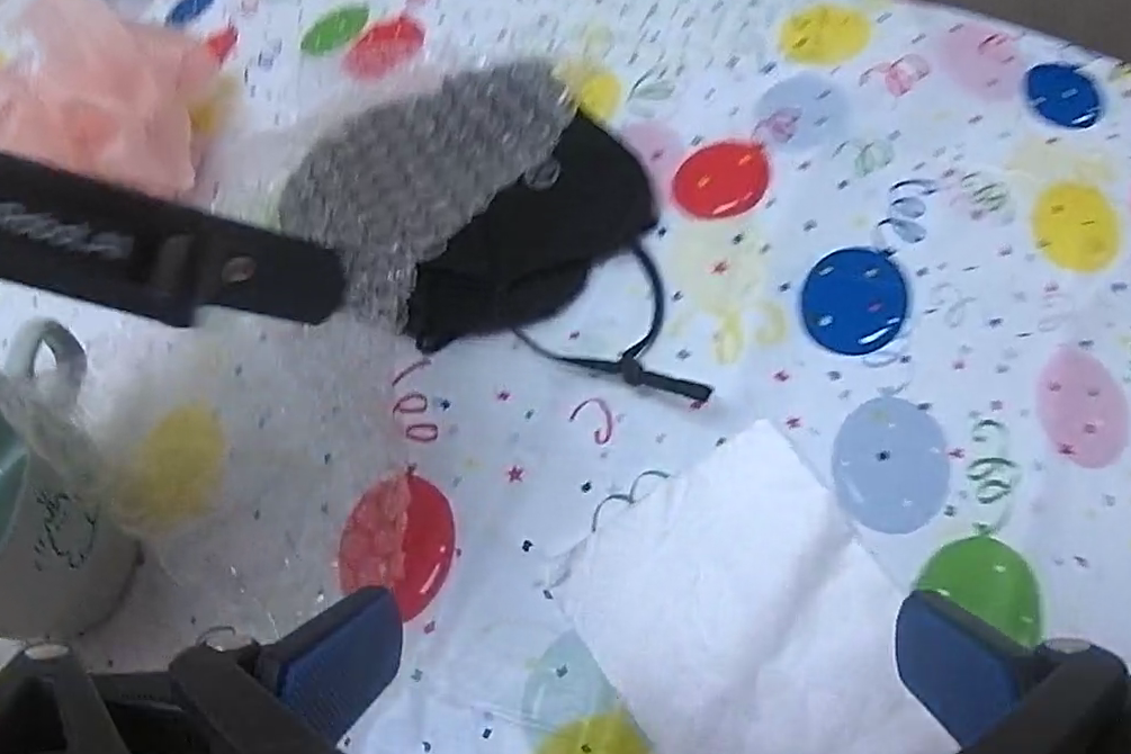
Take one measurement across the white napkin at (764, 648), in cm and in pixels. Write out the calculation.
Physical size ~ 8.3 cm
Edge pixels: (643, 733), (879, 568)
Size in the image = sqrt((879 - 643)**2 + (733 - 568)**2) = 288 px
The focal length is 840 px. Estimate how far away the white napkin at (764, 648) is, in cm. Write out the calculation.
Distance from the camera = focal length * physical size / size in the image = 840 * 8.3 / 288 = 24.2 cm
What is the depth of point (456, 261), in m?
0.281
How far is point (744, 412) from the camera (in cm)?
26.3
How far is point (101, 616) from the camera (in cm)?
24.5
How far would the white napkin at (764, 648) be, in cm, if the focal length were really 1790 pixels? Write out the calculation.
Distance from the camera = focal length * physical size / size in the image = 1790 * 8.3 / 288 = 51.6 cm
